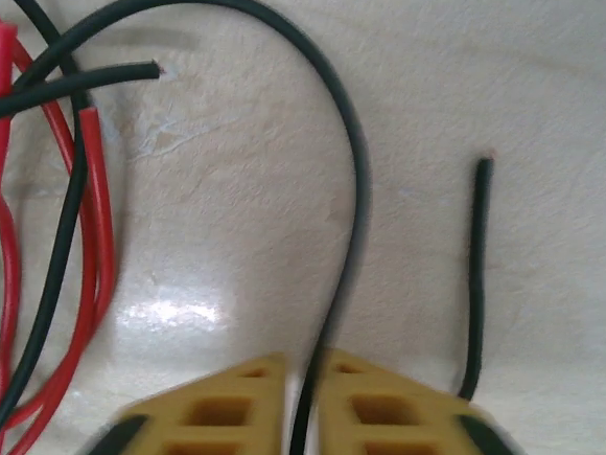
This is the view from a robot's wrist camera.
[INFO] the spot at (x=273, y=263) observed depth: 3.9 inches
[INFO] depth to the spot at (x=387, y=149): 3.5 inches
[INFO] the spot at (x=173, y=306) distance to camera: 4.1 inches
